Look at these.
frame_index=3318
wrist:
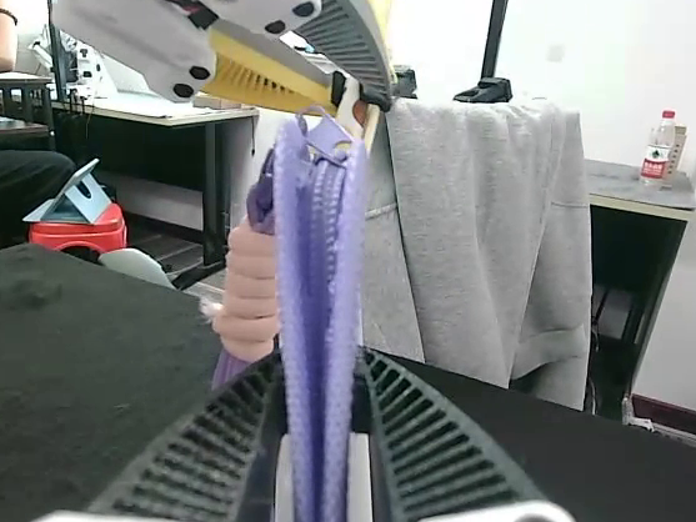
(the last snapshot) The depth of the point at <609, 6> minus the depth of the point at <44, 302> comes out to 86.9cm.
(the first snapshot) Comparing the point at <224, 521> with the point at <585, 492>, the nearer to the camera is the point at <224, 521>.
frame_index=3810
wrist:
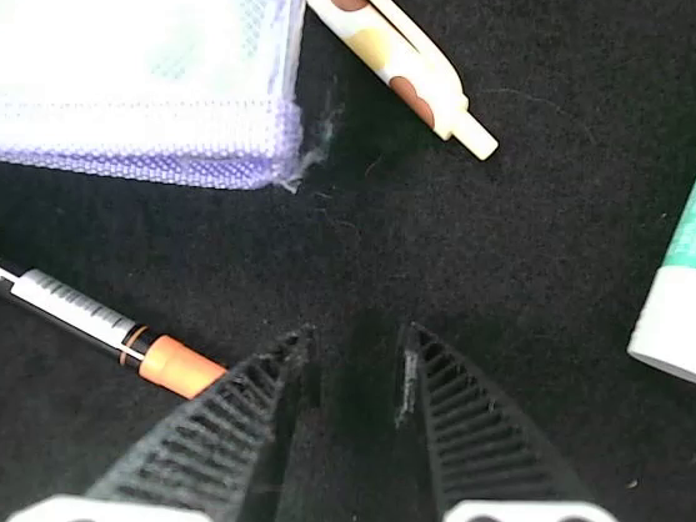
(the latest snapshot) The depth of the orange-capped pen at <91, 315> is 13.7cm.
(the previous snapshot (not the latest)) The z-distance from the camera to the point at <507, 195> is 56.7cm.
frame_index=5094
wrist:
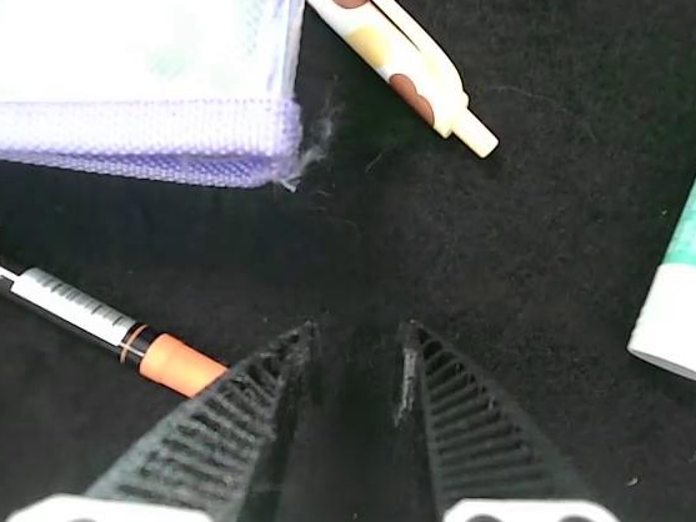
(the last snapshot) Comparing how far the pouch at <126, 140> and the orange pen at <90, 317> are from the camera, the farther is the orange pen.
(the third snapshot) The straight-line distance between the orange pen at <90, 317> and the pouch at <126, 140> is 5.1cm.
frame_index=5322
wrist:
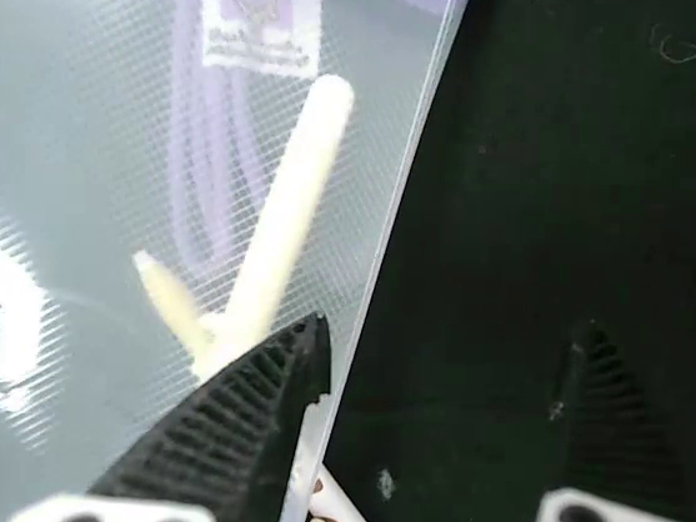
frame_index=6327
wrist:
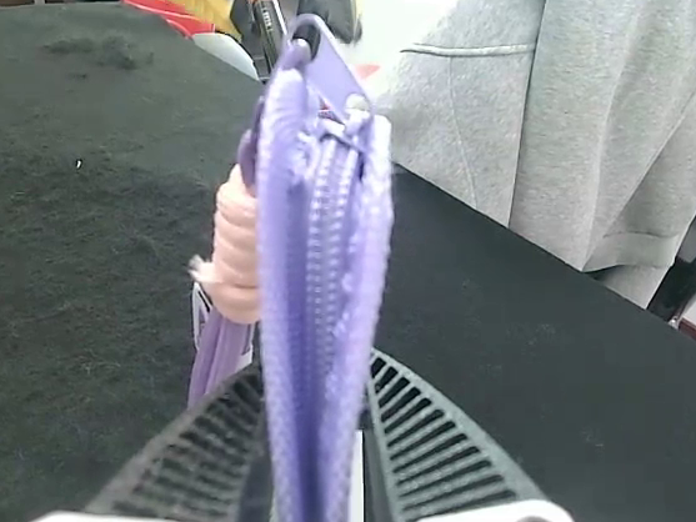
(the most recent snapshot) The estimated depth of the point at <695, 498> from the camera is 32.8cm.
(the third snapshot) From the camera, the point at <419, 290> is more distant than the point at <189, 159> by 3.5cm.
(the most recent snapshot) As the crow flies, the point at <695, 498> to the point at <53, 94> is 56.5cm.
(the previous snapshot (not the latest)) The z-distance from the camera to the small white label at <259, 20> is 14.3cm.
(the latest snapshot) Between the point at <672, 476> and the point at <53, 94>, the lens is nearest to the point at <672, 476>.
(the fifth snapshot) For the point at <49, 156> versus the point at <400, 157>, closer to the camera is the point at <49, 156>.
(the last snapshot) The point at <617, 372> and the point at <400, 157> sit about 27.7cm from each other.
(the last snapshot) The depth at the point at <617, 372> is 39.4cm.
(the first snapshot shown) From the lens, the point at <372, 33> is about 19.5cm away.
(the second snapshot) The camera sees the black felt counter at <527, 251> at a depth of 14.2cm.
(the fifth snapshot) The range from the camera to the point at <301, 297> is 10.5cm.
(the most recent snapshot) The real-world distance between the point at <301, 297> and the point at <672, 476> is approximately 33.2cm.
